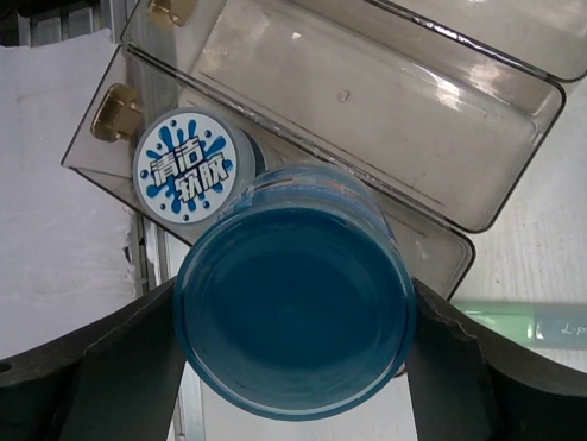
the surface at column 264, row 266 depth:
4.7 in
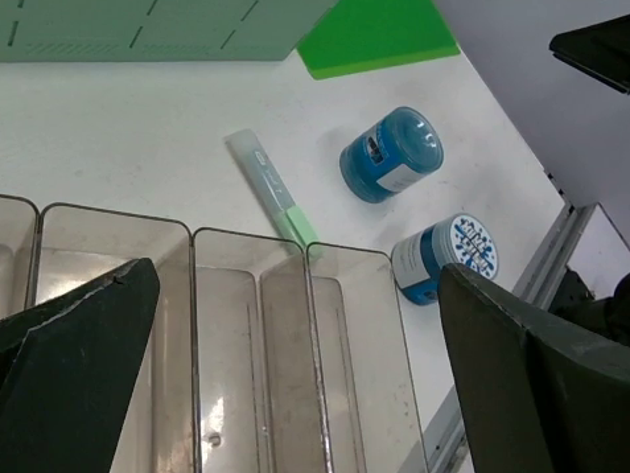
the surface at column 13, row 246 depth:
11.5 in
